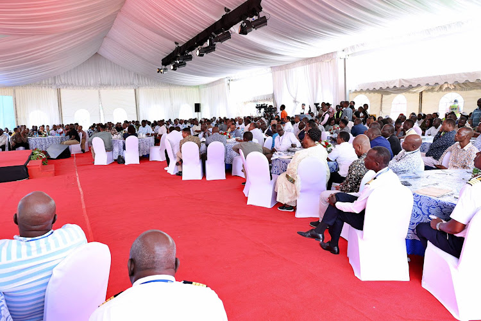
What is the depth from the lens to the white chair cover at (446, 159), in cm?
495.7
